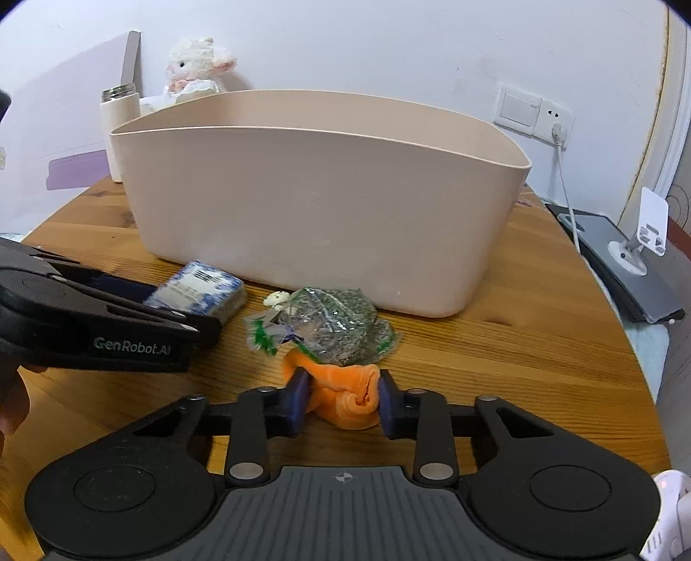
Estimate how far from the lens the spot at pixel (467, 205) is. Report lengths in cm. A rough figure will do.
15 centimetres
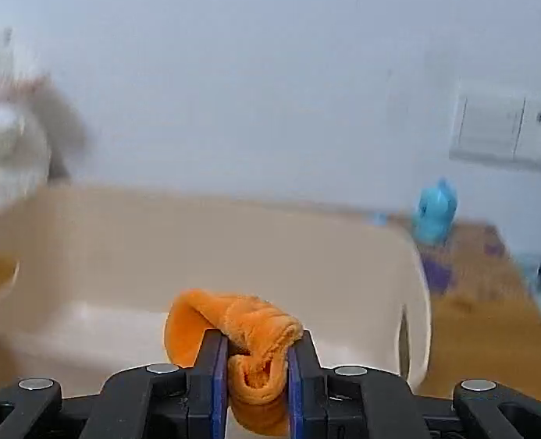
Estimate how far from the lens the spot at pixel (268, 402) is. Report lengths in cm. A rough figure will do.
12 centimetres
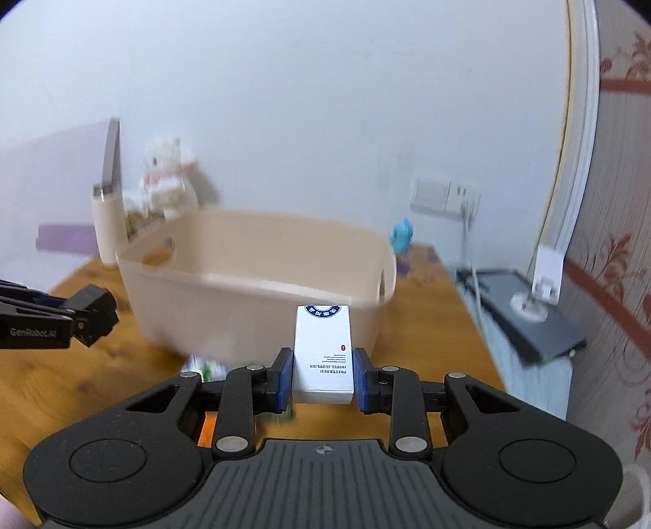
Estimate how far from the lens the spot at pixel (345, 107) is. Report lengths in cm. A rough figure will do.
59 centimetres
